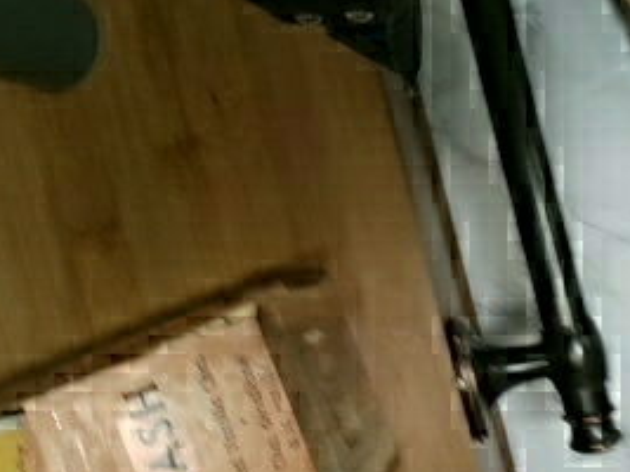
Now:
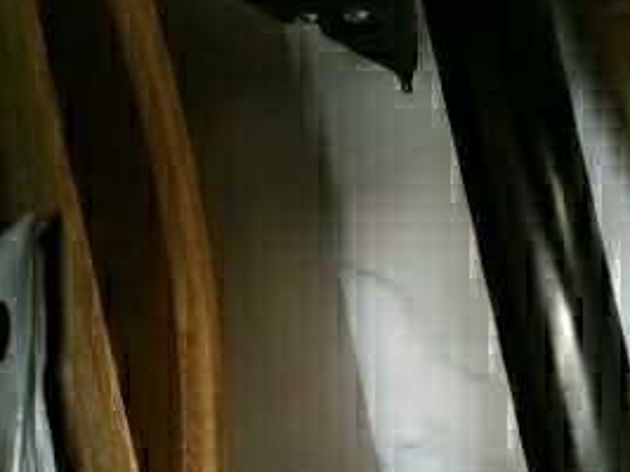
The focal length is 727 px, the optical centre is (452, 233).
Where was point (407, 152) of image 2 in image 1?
[550, 115]
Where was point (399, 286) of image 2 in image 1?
hidden
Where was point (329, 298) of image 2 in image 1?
hidden
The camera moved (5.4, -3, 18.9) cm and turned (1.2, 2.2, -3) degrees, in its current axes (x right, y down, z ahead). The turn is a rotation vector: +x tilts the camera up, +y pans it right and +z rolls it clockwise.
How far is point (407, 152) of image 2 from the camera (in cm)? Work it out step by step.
Same point in image 1: (550, 115)
Lens distortion: small
With the camera's turn undone = (550, 115) rotated by (-1.2, -2.2, 3) degrees = (527, 136)
Parallax in x = 527 - 407 = 120 px
Pixels from centre = 527 - 452 = 75 px
Depth = (focal length × move right - pixels from centre × move ahead) / parallax = (727 × 5.4 - 75 × 18.9) / 120 = (3925.8 - 1417.5) / 120 = 2508.3 / 120 = 20.9 cm
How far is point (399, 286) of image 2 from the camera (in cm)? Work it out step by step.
Same point in image 1: hidden, so can't triangulate
Depth by eye ≈ 20.8 cm
